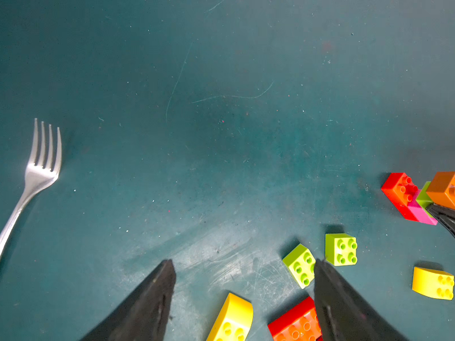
Compute the distance between the fingertips and the lime green brick seen at x=424, y=197. Use a full sentence.
Answer:
The gap from the gripper tips to the lime green brick seen at x=424, y=197 is around 0.265 meters.
how much further forward from the jaw tips to the metal fork seen at x=40, y=172
Use a full sentence.
Answer:
Measured along the approach axis, the fingertips are short of the metal fork seen at x=40, y=172 by 0.098 meters.
Is the red brick seen at x=398, y=188 within a radius of 0.2 meters around the gripper fingertips? Write 1 for yes and 0 for no.
Answer:
0
Say how far the tool tip is from the orange-brown square seen at x=450, y=190. Use a full sentence.
Answer:
The orange-brown square seen at x=450, y=190 lies roughly 0.252 meters from the fingertips.
What horizontal-and-vertical displacement aligns the gripper with the metal fork seen at x=40, y=172? Use a full sentence.
Answer:
Depth aside, aligning with the metal fork seen at x=40, y=172 needs a move of 0.197 meters left and 0.001 meters up.
